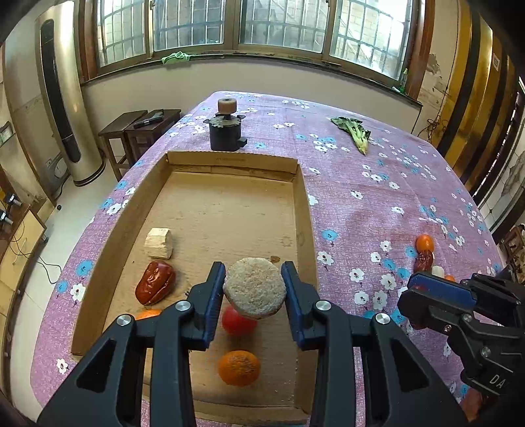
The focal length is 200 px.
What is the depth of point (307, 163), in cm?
33.6
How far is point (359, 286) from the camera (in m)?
0.194
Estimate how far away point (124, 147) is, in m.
1.144
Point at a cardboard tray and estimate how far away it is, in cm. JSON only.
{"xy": [203, 210], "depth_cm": 25.3}
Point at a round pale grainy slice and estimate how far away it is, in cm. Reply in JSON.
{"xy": [254, 289], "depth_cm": 9.5}
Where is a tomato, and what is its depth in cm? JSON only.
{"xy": [237, 323], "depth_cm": 14.3}
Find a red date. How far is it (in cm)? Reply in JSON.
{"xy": [155, 286], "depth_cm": 15.8}
